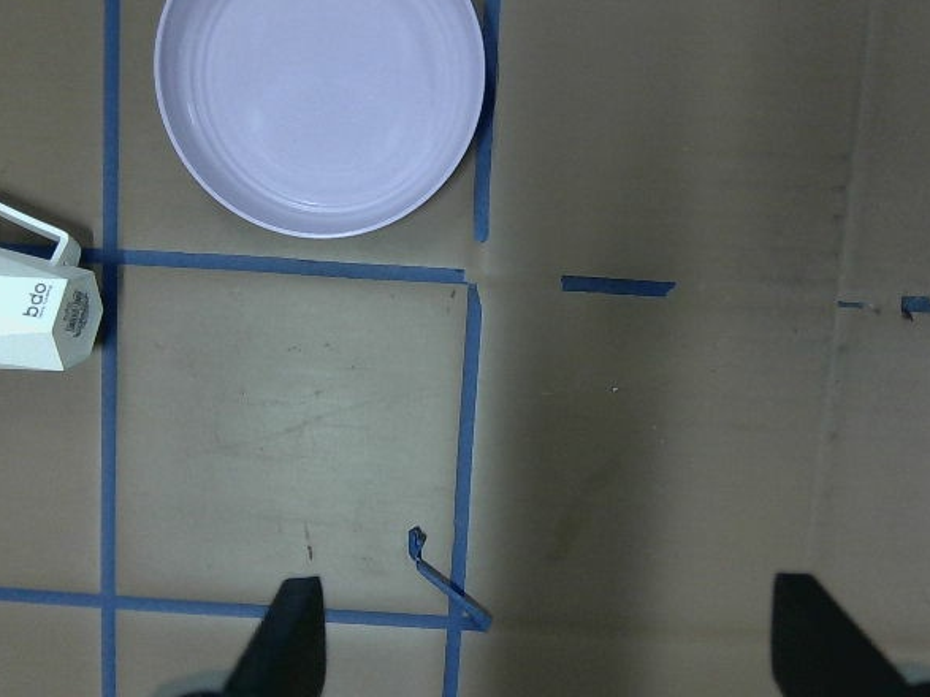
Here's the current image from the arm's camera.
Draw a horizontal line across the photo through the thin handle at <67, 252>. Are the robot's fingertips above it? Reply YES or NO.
NO.
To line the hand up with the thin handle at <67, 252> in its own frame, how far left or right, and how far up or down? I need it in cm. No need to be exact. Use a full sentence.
The sideways and vertical offset from the gripper's axis to the thin handle at <67, 252> is 28 centimetres left and 7 centimetres up.
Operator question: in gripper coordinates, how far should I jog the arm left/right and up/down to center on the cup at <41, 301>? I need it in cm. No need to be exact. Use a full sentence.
In the end effector's frame, pointing the fingers straight at the cup at <41, 301> calls for a shift of 28 centimetres left and 4 centimetres up.
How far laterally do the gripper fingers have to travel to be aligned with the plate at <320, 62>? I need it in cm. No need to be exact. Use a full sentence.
The sideways correction needed to align the end effector with the plate at <320, 62> is 12 centimetres left.
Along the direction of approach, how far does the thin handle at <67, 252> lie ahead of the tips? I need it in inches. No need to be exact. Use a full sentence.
In the pointing direction, the distance still to close between the jaws and the thin handle at <67, 252> is 12 inches.
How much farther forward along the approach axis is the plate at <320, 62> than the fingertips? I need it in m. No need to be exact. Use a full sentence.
Measured along the approach axis, the fingertips are short of the plate at <320, 62> by 0.32 metres.
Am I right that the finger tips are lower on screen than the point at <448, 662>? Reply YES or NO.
NO.
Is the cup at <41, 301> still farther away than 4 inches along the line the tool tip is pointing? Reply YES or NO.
YES
